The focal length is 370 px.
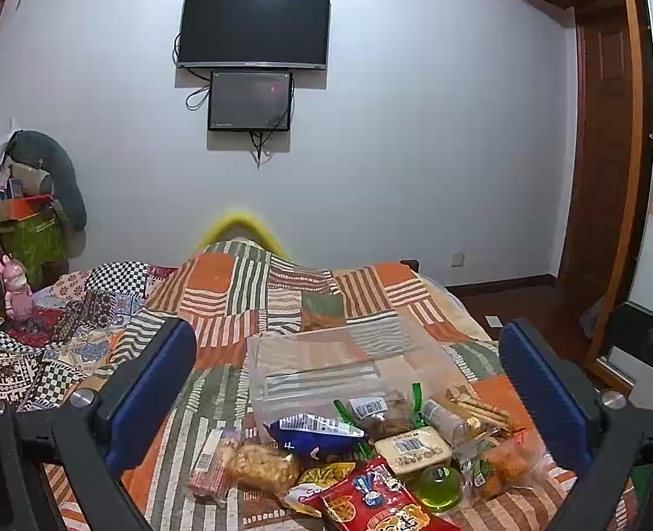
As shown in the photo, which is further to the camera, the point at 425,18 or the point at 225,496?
the point at 425,18

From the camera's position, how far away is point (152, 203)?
5.528 ft

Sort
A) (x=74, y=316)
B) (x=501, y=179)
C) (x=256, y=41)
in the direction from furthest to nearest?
(x=501, y=179), (x=256, y=41), (x=74, y=316)

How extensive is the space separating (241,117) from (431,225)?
46.73 inches

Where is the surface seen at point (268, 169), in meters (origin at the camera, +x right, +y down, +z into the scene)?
(-0.292, -0.467, 1.743)

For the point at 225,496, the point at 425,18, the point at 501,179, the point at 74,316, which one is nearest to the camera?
the point at 225,496

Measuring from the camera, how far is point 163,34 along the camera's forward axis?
1406mm

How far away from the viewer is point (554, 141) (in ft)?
6.462

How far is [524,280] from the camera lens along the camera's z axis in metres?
2.272

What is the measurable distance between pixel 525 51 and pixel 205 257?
7.103 ft

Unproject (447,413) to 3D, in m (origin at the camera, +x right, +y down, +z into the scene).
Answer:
(0.130, 0.170, 0.368)

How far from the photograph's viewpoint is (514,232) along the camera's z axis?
7.003 feet

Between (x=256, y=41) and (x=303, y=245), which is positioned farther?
(x=303, y=245)

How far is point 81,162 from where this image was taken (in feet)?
5.026

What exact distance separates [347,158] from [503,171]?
0.986m

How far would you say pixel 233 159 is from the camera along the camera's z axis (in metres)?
1.693

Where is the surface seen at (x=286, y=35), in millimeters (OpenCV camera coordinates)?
(-206, -1070, 1464)

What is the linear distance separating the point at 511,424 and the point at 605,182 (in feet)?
6.792

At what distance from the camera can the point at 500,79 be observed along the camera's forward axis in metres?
1.772

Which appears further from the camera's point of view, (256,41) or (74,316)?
(256,41)

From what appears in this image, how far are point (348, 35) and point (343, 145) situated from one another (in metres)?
0.583

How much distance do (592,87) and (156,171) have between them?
264.0 cm

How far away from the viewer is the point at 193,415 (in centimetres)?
45.1
